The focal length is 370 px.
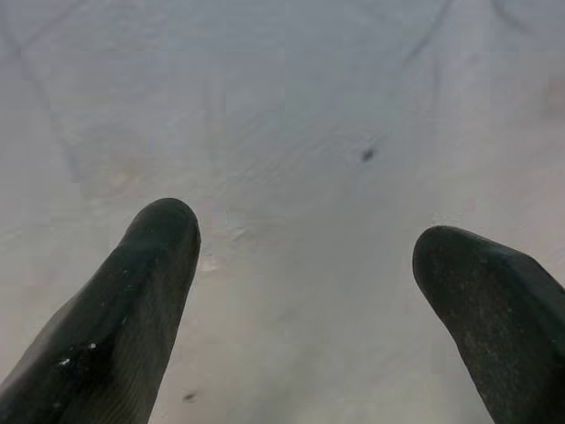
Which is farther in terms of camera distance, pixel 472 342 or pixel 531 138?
pixel 531 138

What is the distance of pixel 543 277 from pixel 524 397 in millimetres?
22

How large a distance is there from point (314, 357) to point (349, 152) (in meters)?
0.19

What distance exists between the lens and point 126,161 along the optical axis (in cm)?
23.3

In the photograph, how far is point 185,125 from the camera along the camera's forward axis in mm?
231

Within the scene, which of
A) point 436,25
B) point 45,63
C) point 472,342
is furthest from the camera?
point 436,25

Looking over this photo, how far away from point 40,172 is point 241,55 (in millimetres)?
138

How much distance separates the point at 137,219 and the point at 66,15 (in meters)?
0.17

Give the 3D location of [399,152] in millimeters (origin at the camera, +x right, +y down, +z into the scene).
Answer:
(84, -43, 269)

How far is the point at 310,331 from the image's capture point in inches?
12.82

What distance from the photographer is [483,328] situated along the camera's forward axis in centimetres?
7.5

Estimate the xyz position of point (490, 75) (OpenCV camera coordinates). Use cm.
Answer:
(14.4, -9.5, 25.8)

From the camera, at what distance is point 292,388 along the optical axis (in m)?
0.35

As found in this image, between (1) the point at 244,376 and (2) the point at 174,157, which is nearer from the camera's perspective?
(2) the point at 174,157

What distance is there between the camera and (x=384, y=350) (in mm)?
355

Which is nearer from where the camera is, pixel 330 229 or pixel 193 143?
pixel 193 143

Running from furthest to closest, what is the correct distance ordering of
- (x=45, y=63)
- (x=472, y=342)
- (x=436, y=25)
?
(x=436, y=25) > (x=45, y=63) > (x=472, y=342)

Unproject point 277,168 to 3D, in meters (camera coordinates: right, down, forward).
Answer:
(-0.004, -0.029, 0.255)

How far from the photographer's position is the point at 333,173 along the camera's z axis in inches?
10.46

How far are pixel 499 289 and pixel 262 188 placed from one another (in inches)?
7.84

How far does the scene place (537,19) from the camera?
0.811ft

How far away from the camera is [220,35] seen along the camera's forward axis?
0.21 meters

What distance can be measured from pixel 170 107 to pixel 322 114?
0.10 meters
